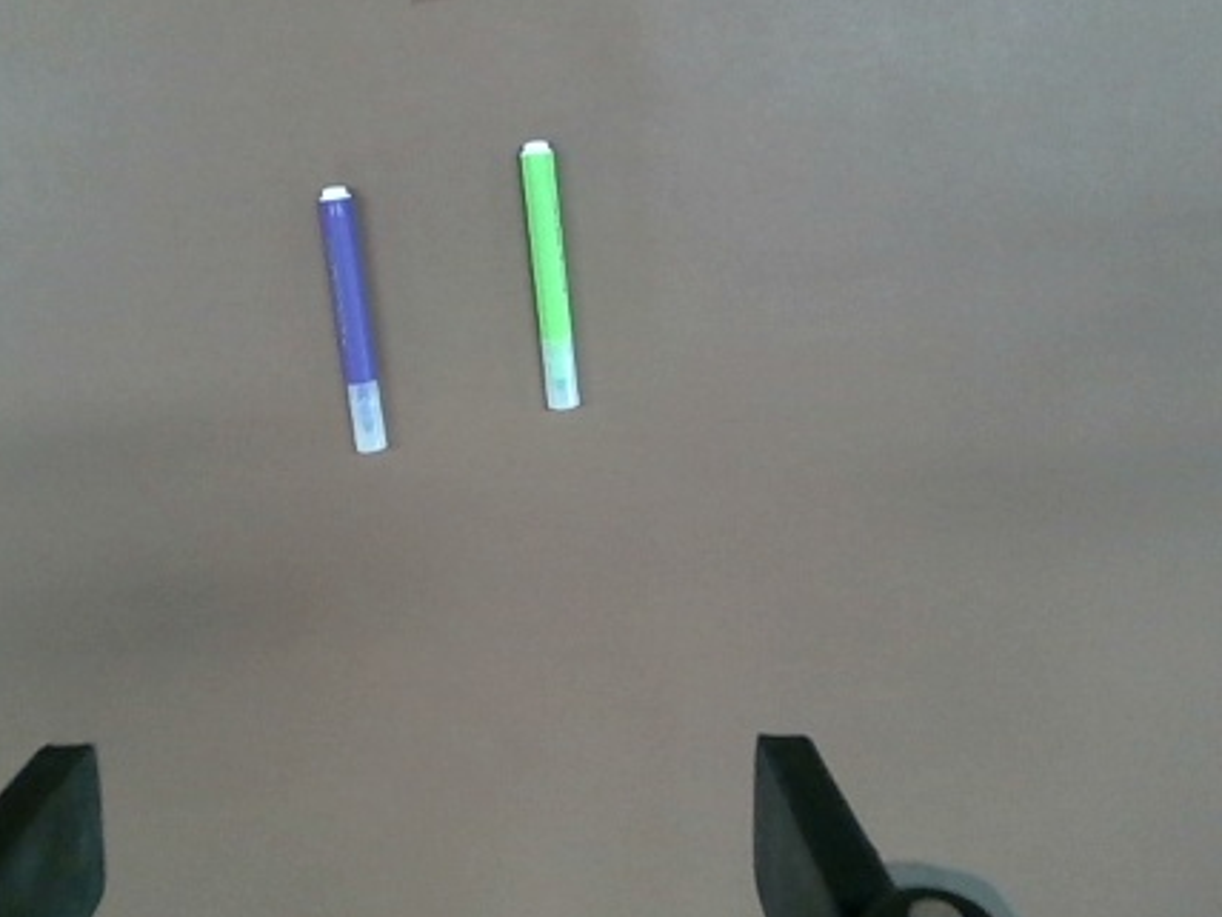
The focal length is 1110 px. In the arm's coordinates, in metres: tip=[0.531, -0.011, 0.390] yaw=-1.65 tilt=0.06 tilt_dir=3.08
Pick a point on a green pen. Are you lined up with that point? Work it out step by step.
Green pen: pixel (535, 158)
Going straight down, the gripper lands at: (482, 350)
Error right in the picture ≈ 0.029 m
Error up in the picture ≈ 0.095 m
Picture right, in the arm's axes = (cos(yaw), sin(yaw)) = (cos(-1.65), sin(-1.65)) = (-0.079, -0.997)
Picture up, in the arm's axes = (-sin(yaw), cos(yaw)) = (0.997, -0.079)
Move = error right × picture right + error up × picture up = 0.029 × (-0.079, -0.997) + 0.095 × (0.997, -0.079) = (0.092, -0.036) m
New position = tip + move = (0.531, -0.011) + (0.092, -0.036) = (0.623, -0.047) m
Distance to move = √(0.092² + (-0.036)²) = 0.099 m
Lined up (within 0.02 m)? 0.099 ≥ 0.02, so no
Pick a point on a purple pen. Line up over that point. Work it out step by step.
Purple pen: pixel (338, 215)
Going straight down, the gripper lands at: (482, 350)
Error right in the picture ≈ -0.069 m
Error up in the picture ≈ 0.069 m
Picture right, in the arm's axes = (cos(yaw), sin(yaw)) = (cos(-1.65), sin(-1.65)) = (-0.079, -0.997)
Picture up, in the arm's axes = (-sin(yaw), cos(yaw)) = (0.997, -0.079)
Move = error right × picture right + error up × picture up = -0.069 × (-0.079, -0.997) + 0.069 × (0.997, -0.079) = (0.074, 0.063) m
New position = tip + move = (0.531, -0.011) + (0.074, 0.063) = (0.605, 0.052) m
Distance to move = √(0.074² + 0.063²) = 0.097 m
Lined up already (within 0.02 m)? 0.097 ≥ 0.02, so no
